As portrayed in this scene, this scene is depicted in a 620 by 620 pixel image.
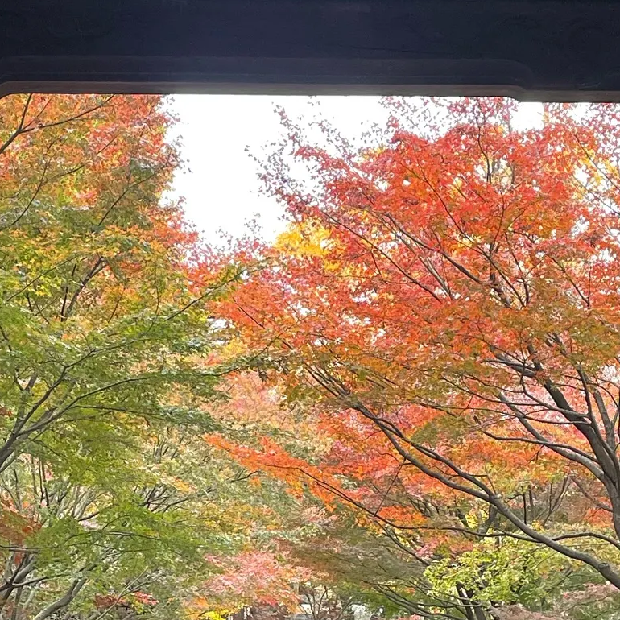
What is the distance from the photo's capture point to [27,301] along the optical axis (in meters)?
10.5

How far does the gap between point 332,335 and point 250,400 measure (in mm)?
8016

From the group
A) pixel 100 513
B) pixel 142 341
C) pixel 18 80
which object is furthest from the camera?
pixel 100 513

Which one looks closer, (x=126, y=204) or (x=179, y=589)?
(x=126, y=204)

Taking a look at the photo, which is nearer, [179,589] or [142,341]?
[142,341]

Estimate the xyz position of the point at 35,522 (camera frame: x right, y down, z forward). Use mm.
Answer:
(-2759, 2139, 13148)

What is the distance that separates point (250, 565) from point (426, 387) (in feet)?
41.0

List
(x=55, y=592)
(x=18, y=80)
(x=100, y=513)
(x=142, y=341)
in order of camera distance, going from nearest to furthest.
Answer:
(x=18, y=80), (x=142, y=341), (x=100, y=513), (x=55, y=592)

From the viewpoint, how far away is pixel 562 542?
15.0m

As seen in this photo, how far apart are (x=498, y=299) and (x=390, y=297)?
37.7 inches

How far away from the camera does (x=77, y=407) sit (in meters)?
10.2

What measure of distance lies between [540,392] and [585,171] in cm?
266

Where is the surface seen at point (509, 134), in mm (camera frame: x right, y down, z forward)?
(1523, -1341, 10421)

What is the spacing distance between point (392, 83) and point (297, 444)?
10.5 metres

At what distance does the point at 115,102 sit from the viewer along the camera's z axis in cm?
1194

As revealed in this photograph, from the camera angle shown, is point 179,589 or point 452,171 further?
point 179,589

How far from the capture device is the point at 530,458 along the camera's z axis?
12821 mm

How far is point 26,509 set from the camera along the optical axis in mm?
15562

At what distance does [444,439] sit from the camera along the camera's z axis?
1211 cm

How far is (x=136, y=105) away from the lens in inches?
477

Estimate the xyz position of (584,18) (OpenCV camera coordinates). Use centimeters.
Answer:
(130, -138, 651)

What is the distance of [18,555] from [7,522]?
4.30 ft

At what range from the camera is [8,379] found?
1009 cm
